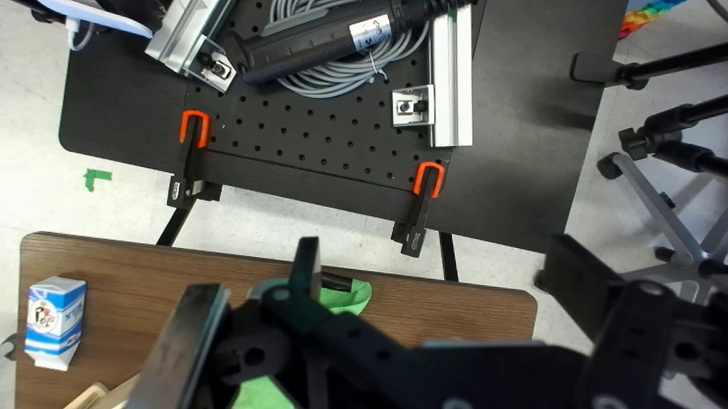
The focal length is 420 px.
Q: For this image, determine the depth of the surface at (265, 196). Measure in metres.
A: 1.176 metres
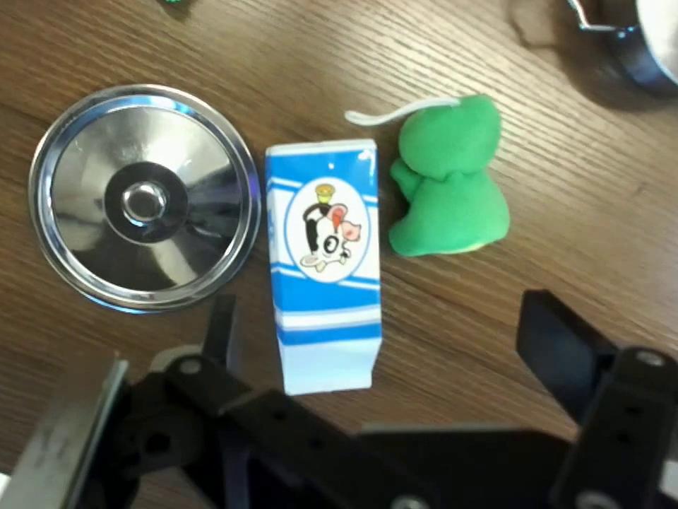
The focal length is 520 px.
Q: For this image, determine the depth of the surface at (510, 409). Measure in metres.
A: 0.273 metres
